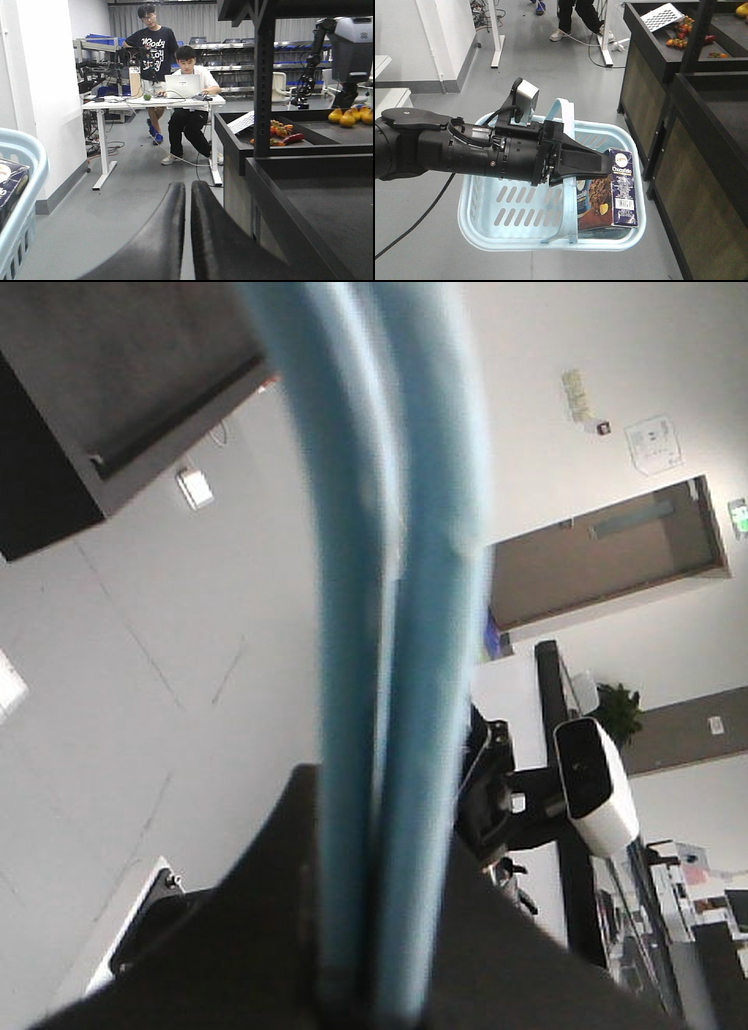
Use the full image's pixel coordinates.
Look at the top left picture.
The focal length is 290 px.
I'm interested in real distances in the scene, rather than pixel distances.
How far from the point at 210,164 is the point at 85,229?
4.625 ft

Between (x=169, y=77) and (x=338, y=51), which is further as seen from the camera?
(x=169, y=77)

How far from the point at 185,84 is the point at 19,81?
126.3 centimetres

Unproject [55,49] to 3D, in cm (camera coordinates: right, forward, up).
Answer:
(-102.1, 229.9, 64.0)

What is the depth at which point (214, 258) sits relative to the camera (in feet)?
0.217

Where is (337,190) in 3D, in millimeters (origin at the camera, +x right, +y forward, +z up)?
(430, 818, -168)

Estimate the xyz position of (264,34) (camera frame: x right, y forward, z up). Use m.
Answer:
(0.237, 0.859, 0.285)

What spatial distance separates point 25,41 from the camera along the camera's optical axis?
187.2 centimetres

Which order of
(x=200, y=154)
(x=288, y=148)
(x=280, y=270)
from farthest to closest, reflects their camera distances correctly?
(x=200, y=154) → (x=288, y=148) → (x=280, y=270)

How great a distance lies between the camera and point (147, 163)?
3.104 meters

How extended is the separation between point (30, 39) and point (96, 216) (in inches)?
50.37

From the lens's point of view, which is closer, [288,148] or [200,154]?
[288,148]

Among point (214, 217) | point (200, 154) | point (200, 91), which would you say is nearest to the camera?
point (214, 217)

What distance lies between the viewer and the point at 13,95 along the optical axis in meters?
1.894

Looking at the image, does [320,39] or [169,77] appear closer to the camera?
[320,39]

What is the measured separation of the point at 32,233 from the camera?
0.296 m

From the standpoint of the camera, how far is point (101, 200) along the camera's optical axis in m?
2.288

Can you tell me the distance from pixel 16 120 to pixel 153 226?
2.162 metres

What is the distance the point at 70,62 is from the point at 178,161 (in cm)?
143.5

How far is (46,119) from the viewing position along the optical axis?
2118 mm

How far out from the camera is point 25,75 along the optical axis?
6.171 feet

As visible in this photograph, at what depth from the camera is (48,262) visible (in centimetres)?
158.4

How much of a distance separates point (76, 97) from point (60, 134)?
18.82 inches
